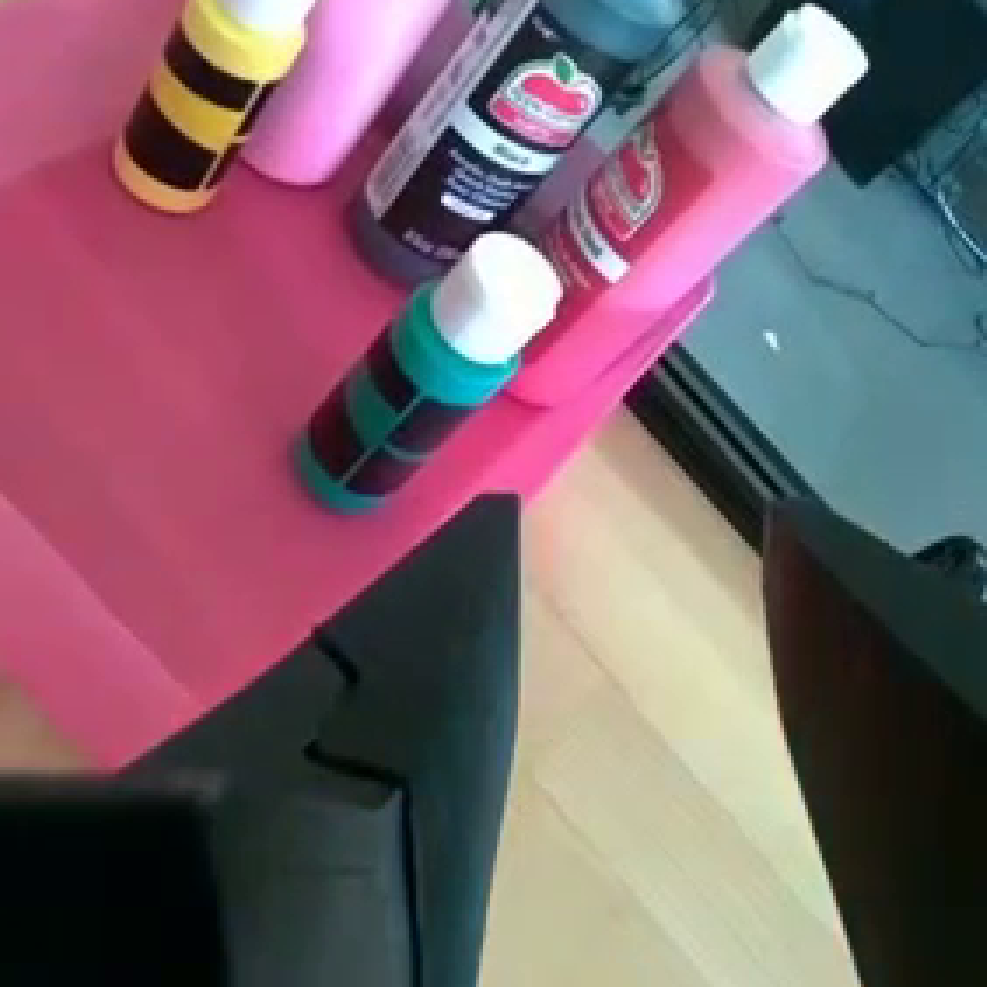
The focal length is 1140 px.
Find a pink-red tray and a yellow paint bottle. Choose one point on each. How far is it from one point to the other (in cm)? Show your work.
Pink-red tray: at (36, 358), depth ≈ 31.1 cm
Yellow paint bottle: at (239, 40), depth ≈ 31.9 cm
Difference in the image plane ≈ 10.4 cm
Depth difference = 31.9 - 31.1 = 0.8 cm
Straight-line distance = √(difference in the image plane² + depth difference²) = √(10.4² + 0.8²) = 10.4 cm
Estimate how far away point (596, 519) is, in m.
0.398
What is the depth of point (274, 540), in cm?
32.1
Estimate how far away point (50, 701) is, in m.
0.253
